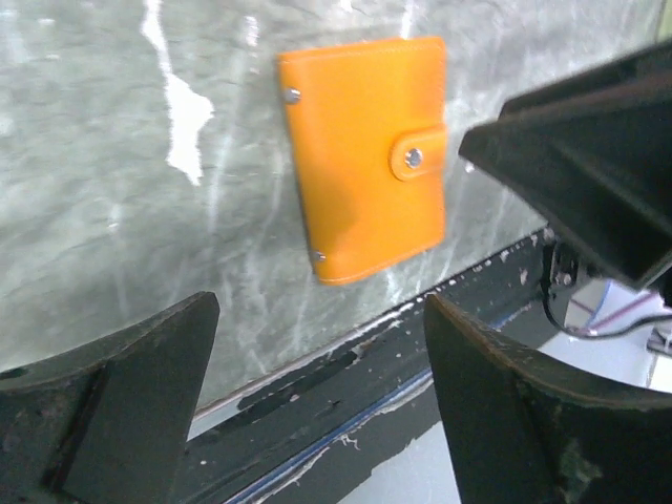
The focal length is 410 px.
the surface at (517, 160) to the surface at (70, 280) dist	0.167 m.
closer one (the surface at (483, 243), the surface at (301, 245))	The surface at (301, 245).
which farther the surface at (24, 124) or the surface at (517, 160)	The surface at (517, 160).
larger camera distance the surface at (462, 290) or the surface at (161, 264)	The surface at (462, 290).
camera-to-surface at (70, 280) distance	0.146 m.
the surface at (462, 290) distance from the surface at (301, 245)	0.143 m.
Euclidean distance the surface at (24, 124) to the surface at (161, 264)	0.064 m.
